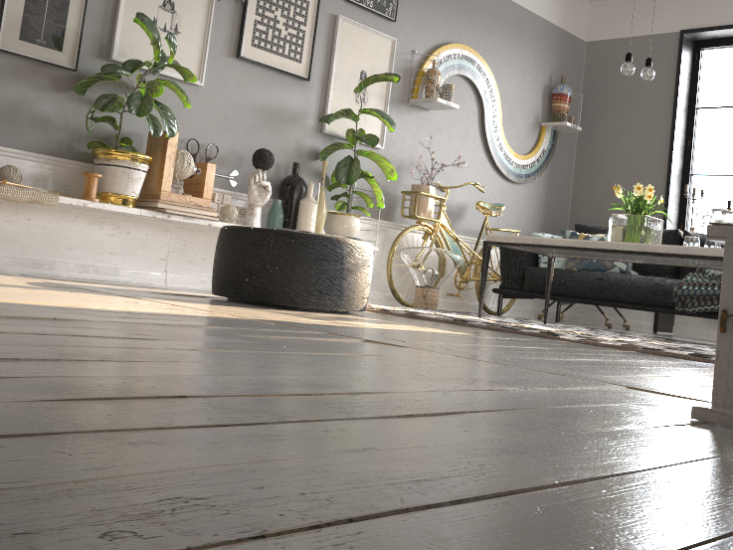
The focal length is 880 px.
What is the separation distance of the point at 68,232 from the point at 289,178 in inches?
55.6

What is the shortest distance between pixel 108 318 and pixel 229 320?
1.69 ft

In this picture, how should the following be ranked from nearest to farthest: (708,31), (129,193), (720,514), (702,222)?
1. (720,514)
2. (129,193)
3. (708,31)
4. (702,222)

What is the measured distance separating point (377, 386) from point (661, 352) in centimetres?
245

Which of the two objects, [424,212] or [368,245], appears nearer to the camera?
[368,245]

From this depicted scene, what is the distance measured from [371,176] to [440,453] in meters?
4.83

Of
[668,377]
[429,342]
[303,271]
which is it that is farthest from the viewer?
[303,271]

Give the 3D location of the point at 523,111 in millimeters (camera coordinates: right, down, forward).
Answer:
(1347, -1396, 7414)

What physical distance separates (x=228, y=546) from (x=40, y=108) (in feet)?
14.1

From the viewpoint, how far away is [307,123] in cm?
568

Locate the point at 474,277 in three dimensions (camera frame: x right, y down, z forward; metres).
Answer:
(0.83, 0.02, 6.75)

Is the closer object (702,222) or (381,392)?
(381,392)

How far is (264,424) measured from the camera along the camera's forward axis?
97 cm

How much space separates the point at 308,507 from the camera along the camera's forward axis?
25.0 inches

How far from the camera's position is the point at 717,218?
4.41 meters

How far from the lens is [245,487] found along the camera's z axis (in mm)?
667

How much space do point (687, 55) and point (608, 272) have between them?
2488mm

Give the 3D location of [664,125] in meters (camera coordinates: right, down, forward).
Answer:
(2.58, -1.29, 7.45)

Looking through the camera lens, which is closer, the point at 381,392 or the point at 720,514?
the point at 720,514

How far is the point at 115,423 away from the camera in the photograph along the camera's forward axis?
875 millimetres

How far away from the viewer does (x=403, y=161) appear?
637cm

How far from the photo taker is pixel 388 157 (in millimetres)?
6251

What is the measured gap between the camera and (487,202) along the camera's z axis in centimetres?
714
